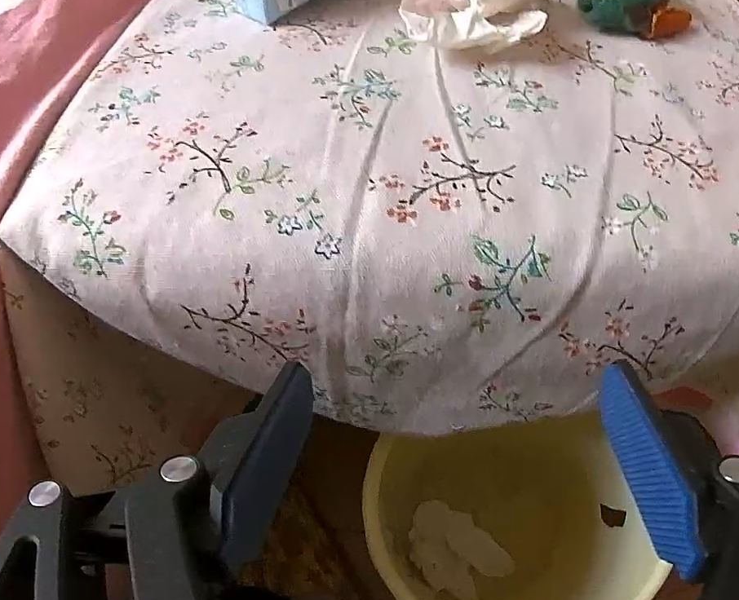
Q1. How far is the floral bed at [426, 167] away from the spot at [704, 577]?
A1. 0.179 metres

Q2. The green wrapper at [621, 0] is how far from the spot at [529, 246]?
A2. 0.211 metres

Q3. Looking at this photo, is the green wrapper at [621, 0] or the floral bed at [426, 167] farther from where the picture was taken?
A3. the green wrapper

